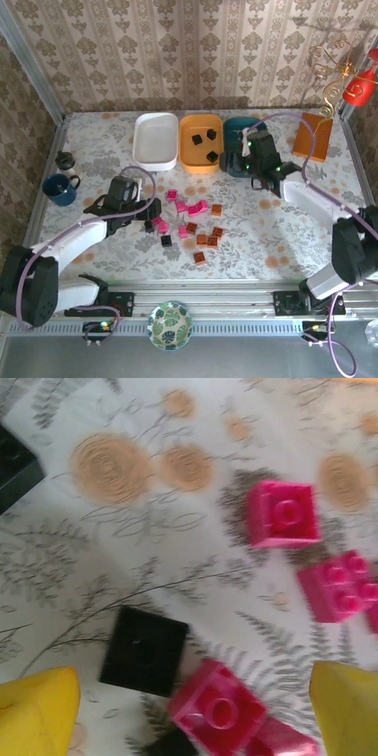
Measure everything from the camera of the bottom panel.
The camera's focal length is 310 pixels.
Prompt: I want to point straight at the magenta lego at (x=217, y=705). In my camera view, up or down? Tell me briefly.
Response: Down, in the image.

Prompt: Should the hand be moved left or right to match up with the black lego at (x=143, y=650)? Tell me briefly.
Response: My answer: left.

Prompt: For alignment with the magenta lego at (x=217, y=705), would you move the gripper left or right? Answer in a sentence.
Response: It's right for the magenta lego at (x=217, y=705).

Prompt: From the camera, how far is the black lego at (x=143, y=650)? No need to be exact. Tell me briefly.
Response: Around 5 inches.

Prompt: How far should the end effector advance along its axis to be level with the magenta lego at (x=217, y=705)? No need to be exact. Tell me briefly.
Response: Roughly 1 inch ahead of the tips.

